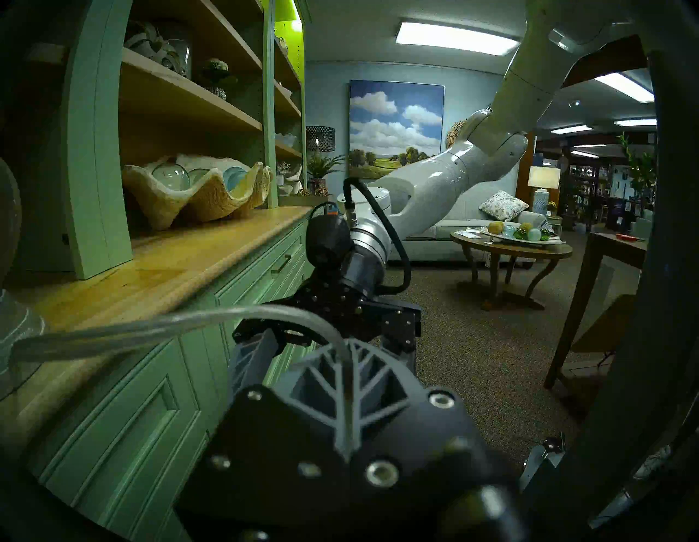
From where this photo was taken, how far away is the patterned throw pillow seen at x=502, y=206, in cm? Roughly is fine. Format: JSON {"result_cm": 286}
